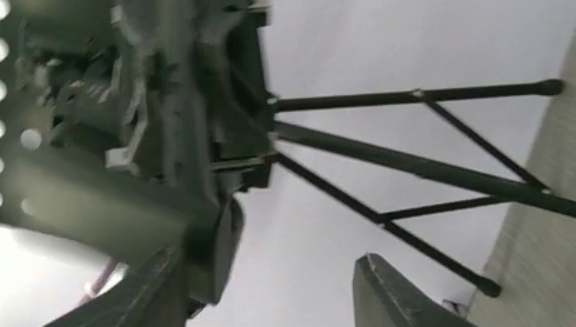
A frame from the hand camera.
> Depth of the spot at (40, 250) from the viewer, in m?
Approximately 0.795 m
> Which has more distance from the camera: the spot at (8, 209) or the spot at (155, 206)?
The spot at (8, 209)
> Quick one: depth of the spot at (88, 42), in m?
Approximately 0.590 m
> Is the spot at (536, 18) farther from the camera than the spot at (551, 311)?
Yes
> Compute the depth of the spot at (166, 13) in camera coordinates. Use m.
Approximately 0.224 m
